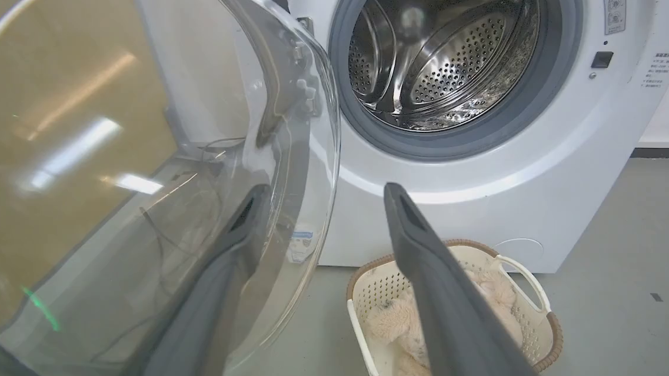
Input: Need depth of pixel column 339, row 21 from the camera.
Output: ~37.1 cm
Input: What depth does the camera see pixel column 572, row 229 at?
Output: ~54.5 cm
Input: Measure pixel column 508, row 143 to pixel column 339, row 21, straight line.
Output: ~32.7 cm
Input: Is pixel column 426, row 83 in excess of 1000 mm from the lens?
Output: no
